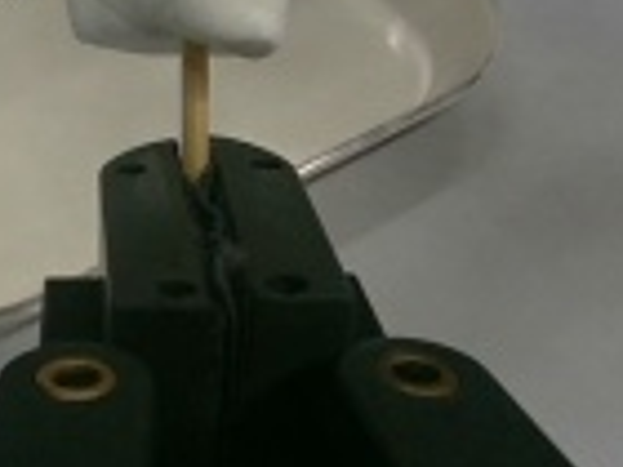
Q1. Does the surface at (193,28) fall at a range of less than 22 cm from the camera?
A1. yes

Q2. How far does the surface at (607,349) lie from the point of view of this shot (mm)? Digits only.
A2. 196

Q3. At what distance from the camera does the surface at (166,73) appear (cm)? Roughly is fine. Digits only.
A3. 20

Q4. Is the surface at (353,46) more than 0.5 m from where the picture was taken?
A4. no

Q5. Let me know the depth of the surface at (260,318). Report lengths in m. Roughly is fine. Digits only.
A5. 0.08

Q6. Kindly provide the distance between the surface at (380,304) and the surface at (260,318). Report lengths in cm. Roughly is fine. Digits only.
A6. 11

